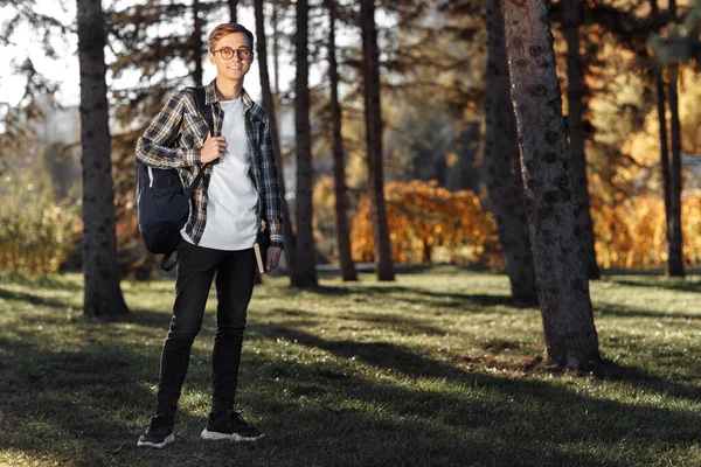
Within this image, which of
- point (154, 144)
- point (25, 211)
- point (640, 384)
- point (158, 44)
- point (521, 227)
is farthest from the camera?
point (25, 211)

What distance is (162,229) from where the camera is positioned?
4.35m

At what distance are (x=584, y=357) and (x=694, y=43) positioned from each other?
3.62 meters

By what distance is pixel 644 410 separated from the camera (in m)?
5.57

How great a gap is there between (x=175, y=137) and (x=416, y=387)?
9.35 feet

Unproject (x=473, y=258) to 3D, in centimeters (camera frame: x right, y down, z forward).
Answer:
(400, 81, 2788)

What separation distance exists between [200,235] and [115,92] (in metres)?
13.8

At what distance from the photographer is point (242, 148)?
4590 mm

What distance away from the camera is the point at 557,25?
1861 cm

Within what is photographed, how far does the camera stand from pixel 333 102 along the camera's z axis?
20031 millimetres

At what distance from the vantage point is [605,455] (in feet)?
14.5

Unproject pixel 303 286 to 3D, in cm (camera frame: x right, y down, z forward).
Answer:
(-96, 107, 1736)

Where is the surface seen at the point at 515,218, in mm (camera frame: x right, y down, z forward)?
(2416, -213, 12562)

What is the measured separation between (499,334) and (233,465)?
217 inches

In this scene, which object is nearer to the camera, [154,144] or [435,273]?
[154,144]

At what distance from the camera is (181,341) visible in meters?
4.56

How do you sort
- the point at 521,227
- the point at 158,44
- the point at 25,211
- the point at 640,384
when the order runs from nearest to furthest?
the point at 640,384 → the point at 521,227 → the point at 158,44 → the point at 25,211

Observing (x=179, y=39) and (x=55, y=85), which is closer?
(x=55, y=85)

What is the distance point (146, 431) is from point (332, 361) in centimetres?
317

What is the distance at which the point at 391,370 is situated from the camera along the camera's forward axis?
283 inches

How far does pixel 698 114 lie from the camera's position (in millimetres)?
25328

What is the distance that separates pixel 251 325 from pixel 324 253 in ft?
82.5

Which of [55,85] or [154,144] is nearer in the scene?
[154,144]
